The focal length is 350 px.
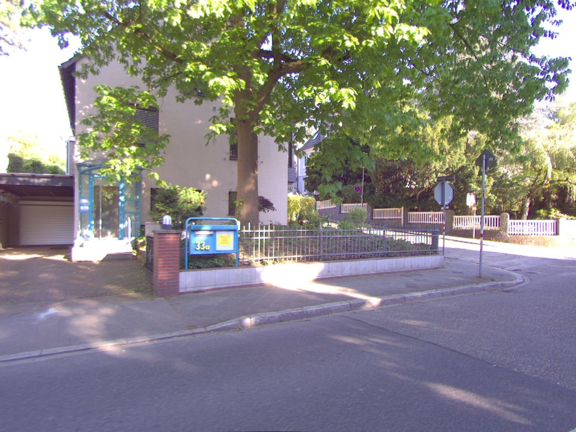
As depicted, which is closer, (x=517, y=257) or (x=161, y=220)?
(x=161, y=220)

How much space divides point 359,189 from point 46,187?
73.1 feet

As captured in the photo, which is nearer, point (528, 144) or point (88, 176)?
point (88, 176)

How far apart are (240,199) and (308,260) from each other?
2.79 m

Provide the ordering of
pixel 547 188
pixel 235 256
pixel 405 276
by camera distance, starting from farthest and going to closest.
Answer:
pixel 547 188 → pixel 405 276 → pixel 235 256

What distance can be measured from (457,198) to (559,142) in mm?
5923

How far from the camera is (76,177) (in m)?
11.6

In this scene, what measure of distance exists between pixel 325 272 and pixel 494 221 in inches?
707

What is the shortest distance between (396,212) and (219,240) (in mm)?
22558

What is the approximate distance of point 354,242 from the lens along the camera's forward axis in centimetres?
1086

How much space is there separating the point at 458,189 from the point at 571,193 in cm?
932

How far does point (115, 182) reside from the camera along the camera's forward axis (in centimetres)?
1363

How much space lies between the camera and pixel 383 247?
10.2 m

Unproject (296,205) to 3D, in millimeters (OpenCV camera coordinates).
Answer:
(504, -569, 20879)

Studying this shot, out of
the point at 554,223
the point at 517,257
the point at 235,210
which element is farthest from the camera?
the point at 554,223

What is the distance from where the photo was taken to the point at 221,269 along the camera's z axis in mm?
7259

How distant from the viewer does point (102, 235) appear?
12.2 m

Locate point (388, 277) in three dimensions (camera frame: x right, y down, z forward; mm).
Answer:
(2476, 1455, 8876)

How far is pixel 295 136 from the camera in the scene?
968 cm

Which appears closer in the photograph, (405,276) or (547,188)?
(405,276)

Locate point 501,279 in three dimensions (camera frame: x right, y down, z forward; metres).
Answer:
(5.45, 1.56, 9.32)

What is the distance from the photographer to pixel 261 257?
7.99 m

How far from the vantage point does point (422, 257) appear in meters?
10.7
